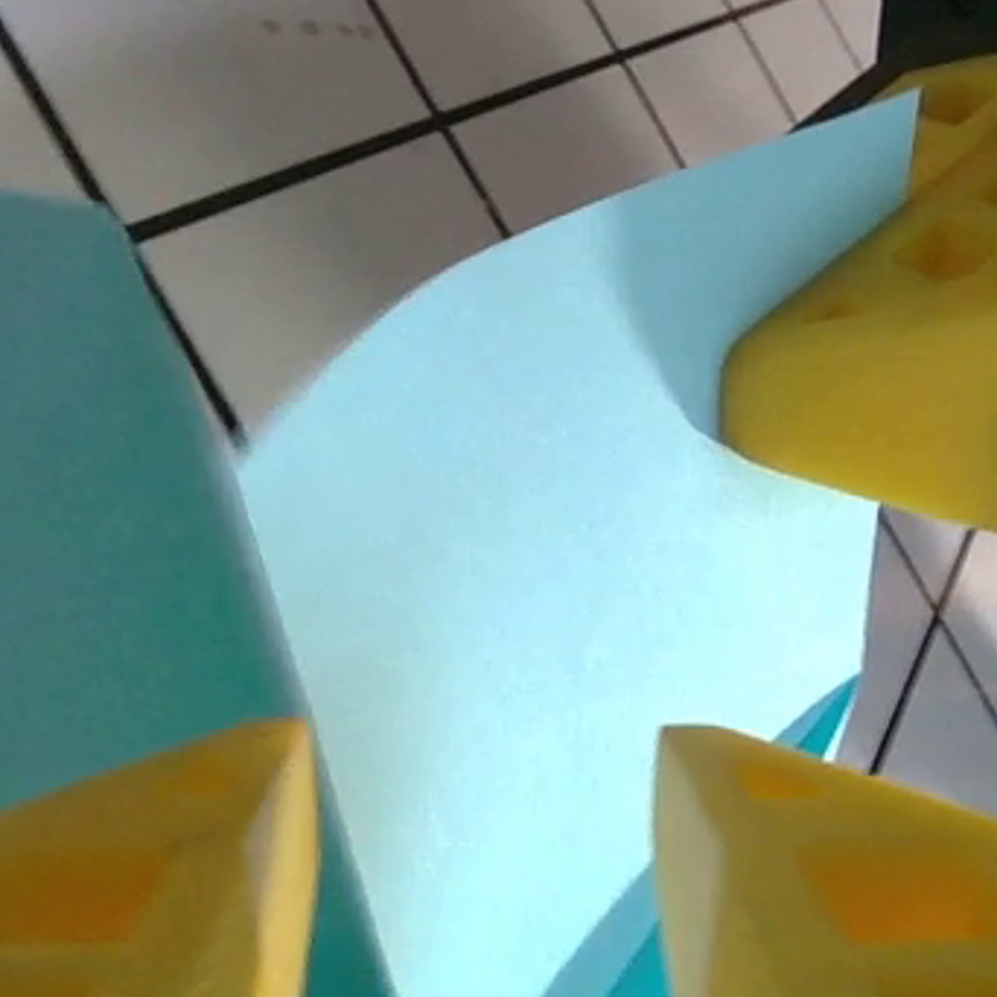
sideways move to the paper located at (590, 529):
1.2 centimeters to the right
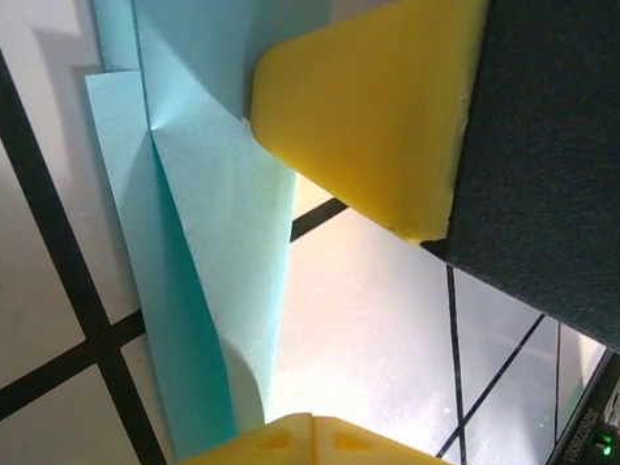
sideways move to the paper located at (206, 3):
1.6 centimeters to the left
